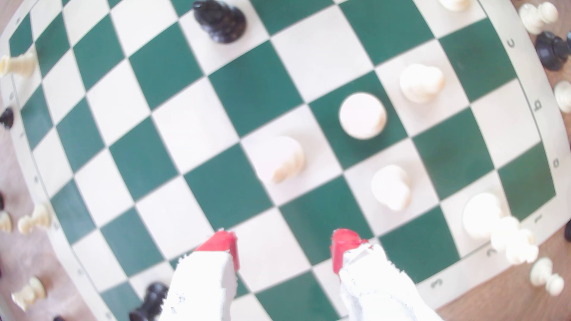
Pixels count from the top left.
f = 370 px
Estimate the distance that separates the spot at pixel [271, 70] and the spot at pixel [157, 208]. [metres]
0.097m
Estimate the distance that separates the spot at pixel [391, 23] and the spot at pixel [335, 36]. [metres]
0.030m
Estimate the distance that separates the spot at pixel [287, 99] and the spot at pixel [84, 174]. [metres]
0.135m
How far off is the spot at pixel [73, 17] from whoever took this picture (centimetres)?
17.7cm
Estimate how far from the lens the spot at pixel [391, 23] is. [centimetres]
16.4cm
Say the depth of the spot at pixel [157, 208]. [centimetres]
19.0cm
